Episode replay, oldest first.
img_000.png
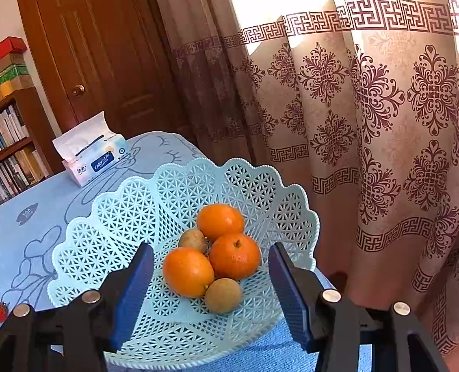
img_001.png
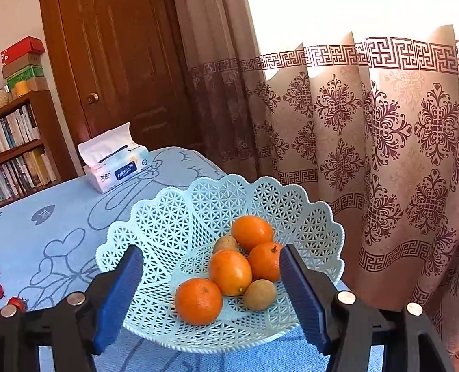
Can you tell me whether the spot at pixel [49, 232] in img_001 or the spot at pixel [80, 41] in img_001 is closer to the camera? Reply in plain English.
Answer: The spot at pixel [49, 232] in img_001 is closer.
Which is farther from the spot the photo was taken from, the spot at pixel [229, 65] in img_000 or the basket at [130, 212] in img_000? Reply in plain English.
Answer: I think the spot at pixel [229, 65] in img_000.
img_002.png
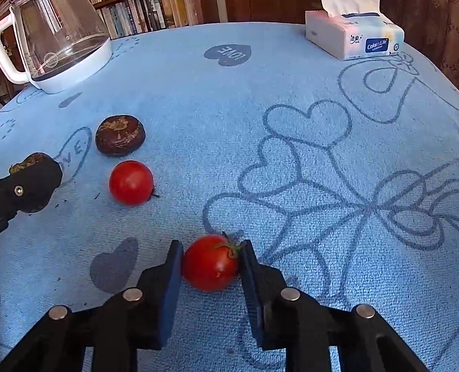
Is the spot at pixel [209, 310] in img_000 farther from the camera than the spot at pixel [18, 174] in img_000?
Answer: No
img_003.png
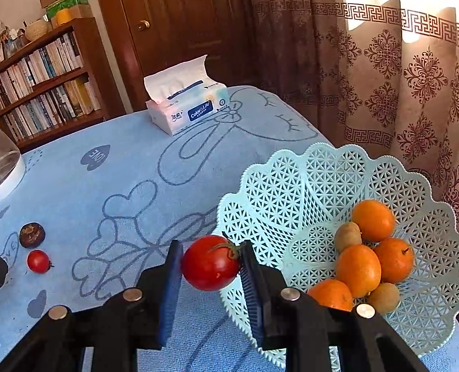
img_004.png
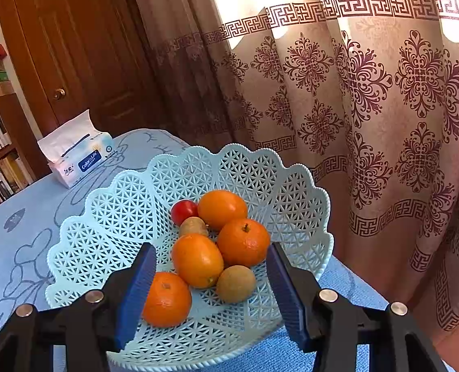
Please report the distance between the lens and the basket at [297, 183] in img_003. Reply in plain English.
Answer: I'd estimate 24.2 centimeters.
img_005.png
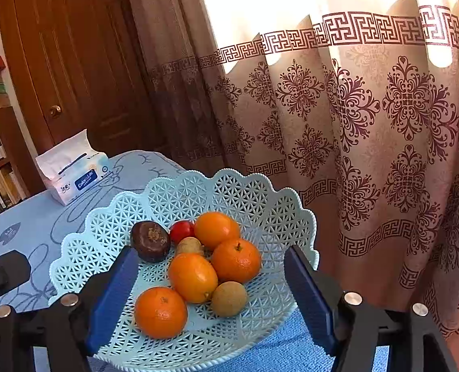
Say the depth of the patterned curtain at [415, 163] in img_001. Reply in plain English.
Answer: It's roughly 35.0 centimeters from the lens.
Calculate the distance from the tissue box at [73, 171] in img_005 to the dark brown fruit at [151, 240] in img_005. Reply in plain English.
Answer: Around 28.9 centimeters, point to point.
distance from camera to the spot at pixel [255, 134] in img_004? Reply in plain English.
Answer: I'd estimate 80.4 centimeters.
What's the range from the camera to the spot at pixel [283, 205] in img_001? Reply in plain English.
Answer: That's 27.2 centimeters.
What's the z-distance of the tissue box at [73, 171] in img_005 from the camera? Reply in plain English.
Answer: About 39.9 centimeters.
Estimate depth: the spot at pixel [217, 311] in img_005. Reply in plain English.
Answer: About 16.5 centimeters from the camera.
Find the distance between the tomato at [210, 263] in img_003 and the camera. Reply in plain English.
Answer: About 10.6 centimeters from the camera.
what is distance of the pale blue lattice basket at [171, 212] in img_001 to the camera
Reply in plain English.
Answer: It's about 28.5 centimeters away.
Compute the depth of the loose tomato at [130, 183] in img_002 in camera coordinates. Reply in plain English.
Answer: Roughly 14.2 centimeters.
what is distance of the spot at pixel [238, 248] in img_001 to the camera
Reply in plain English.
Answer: Roughly 24.0 centimeters from the viewpoint.
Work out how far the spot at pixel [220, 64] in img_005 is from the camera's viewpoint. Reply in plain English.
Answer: Roughly 73.9 centimeters from the viewpoint.
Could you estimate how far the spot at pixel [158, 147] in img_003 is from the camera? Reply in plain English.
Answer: 37.9 centimeters from the camera.
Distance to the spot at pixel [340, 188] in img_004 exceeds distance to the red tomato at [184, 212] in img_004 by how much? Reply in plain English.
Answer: 43.1 centimeters, approximately.
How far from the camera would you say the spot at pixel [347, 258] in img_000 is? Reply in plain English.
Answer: It's 73.7 centimeters away.
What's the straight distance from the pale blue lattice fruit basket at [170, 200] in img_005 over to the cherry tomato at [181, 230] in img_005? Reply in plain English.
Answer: About 4.8 centimeters.
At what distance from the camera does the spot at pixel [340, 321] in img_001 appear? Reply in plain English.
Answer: 6.8 centimeters.
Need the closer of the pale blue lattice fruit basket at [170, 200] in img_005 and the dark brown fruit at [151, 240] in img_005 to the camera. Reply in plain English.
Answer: The dark brown fruit is the nearer one.
